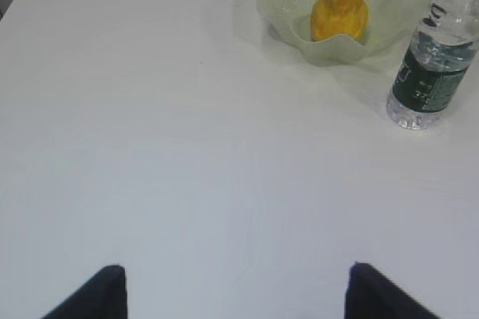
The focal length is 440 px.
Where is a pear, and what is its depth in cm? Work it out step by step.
Position in the image: (340, 12)
Endpoints: (313, 9), (368, 9)
Size in pixels = 368 - 313 = 55 px
Actual size ≈ 6.4 cm
Distance from the camera = focal length * actual size / size in pixels = 440 * 6.4 / 55 = 51.2 cm
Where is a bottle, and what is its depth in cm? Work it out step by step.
Position in the image: (447, 36)
Endpoints: (413, 35), (470, 63)
Size in pixels = sqrt((470 - 413)^2 + (63 - 35)^2) = 64 px
Actual size ≈ 5.8 cm
Distance from the camera = focal length * actual size / size in pixels = 440 * 5.8 / 64 = 39.9 cm
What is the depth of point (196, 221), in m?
0.40
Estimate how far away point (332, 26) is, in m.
0.52
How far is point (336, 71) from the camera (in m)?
0.54
